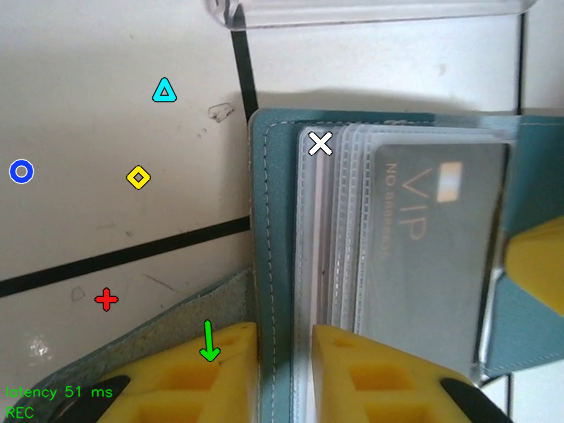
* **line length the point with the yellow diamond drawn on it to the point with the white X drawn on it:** 1.8 inches.
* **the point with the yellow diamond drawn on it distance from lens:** 3.3 inches.
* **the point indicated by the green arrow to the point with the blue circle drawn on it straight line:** 2.2 inches.
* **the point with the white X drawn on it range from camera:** 3.5 inches.
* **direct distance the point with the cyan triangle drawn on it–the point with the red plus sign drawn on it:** 2.1 inches.
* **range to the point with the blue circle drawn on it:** 2.9 inches.
